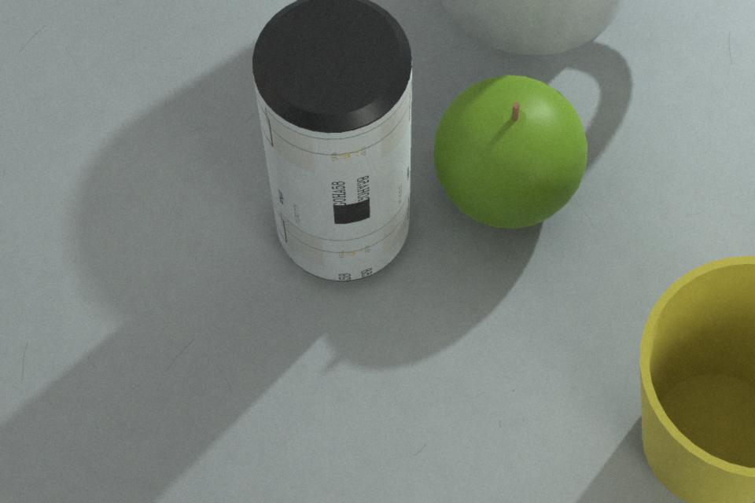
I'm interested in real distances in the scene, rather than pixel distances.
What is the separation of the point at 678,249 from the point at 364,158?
0.16 metres

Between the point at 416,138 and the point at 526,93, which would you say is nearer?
the point at 526,93

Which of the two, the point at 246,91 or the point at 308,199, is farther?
the point at 246,91

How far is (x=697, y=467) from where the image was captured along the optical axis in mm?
567

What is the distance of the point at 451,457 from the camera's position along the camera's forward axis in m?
0.64

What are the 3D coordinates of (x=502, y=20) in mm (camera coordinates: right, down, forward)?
(51, -95, 691)

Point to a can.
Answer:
(336, 134)

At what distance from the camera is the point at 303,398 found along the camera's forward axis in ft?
2.13

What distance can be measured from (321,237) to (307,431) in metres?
0.08

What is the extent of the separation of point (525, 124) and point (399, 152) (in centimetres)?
6.7

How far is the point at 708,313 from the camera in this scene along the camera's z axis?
0.61m

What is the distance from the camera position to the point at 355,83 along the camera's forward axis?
553mm

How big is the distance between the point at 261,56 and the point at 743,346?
212mm

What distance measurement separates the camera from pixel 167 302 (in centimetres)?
66.8

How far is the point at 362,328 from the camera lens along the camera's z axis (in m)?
0.66

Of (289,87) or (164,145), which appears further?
(164,145)

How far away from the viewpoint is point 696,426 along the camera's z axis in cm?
64.1

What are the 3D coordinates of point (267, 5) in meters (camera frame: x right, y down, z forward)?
(-0.047, -0.105, 0.723)
